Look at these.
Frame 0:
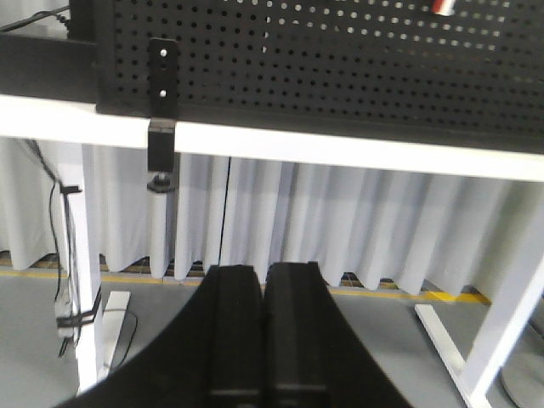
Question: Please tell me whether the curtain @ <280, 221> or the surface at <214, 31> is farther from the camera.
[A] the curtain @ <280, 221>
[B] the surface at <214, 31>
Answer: [A] the curtain @ <280, 221>

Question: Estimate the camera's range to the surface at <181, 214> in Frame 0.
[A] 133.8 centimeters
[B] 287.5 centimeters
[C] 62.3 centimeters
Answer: [A] 133.8 centimeters

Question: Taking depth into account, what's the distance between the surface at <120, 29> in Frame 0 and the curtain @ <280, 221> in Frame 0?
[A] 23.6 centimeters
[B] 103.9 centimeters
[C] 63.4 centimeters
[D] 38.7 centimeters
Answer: [B] 103.9 centimeters

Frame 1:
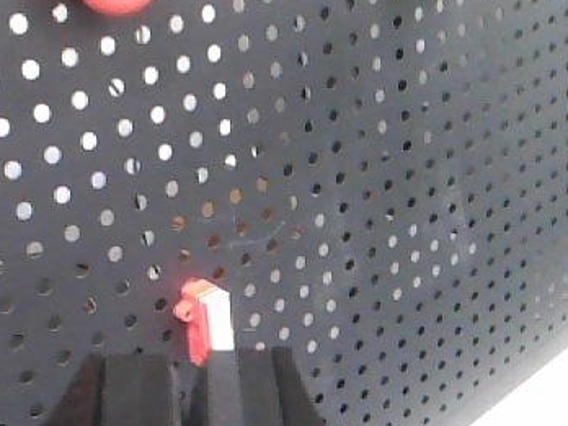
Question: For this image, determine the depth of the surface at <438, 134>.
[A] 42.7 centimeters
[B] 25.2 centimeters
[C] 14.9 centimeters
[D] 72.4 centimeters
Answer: [A] 42.7 centimeters

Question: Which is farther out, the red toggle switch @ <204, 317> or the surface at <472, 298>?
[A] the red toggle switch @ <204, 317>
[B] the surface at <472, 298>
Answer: [B] the surface at <472, 298>

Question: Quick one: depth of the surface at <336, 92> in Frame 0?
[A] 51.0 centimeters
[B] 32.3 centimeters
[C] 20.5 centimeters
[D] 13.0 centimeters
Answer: [A] 51.0 centimeters

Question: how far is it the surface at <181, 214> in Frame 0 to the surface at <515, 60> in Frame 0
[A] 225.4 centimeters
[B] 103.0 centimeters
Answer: [B] 103.0 centimeters

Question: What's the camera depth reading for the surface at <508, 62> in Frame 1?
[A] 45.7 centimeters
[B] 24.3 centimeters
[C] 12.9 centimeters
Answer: [A] 45.7 centimeters

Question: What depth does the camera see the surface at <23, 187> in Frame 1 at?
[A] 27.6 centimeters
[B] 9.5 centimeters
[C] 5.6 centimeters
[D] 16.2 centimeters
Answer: [A] 27.6 centimeters

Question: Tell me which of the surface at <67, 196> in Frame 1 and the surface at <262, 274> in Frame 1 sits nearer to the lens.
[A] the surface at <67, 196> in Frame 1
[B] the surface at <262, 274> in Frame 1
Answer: [A] the surface at <67, 196> in Frame 1

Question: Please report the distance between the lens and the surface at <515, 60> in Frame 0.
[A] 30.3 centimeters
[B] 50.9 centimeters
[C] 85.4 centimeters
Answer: [B] 50.9 centimeters

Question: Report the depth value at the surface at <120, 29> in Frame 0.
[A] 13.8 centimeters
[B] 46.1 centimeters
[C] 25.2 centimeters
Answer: [B] 46.1 centimeters

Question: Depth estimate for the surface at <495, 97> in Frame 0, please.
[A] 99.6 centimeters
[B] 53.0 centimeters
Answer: [B] 53.0 centimeters

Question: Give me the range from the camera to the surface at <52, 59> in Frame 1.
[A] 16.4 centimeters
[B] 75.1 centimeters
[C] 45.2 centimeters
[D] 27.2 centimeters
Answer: [D] 27.2 centimeters

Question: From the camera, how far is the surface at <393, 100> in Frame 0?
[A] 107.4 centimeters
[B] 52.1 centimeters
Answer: [B] 52.1 centimeters

